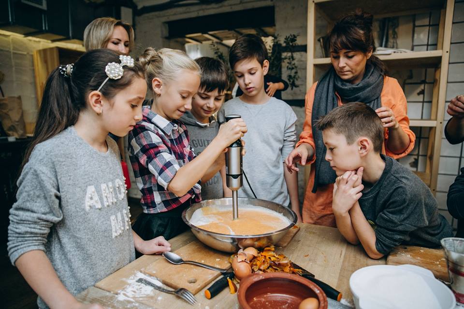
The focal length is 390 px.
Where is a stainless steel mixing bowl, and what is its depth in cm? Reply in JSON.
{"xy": [238, 240], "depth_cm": 113.8}
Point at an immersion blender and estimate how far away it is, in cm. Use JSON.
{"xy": [233, 168], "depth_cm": 124.7}
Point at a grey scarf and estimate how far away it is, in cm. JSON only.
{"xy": [330, 103], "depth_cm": 184.2}
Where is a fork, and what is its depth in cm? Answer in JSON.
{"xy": [177, 292], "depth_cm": 101.4}
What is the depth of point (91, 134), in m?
1.189
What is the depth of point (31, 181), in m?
1.022
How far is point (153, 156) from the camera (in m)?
1.329
